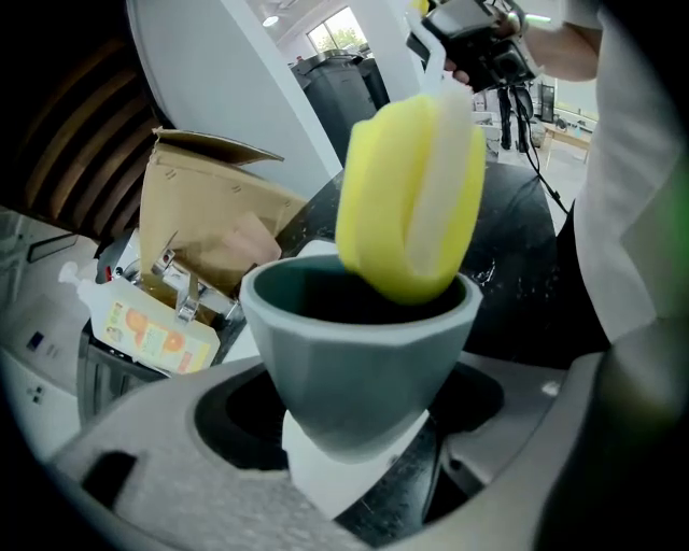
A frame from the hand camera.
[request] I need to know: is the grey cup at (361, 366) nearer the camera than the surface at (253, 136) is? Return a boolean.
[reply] True
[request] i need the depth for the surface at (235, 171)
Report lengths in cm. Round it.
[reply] The depth is 24 centimetres.
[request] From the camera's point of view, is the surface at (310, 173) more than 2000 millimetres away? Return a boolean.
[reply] False
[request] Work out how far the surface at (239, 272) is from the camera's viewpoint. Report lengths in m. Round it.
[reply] About 0.34 metres.
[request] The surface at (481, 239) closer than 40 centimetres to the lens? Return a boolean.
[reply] True
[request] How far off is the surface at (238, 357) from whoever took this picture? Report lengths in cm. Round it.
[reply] About 24 centimetres.
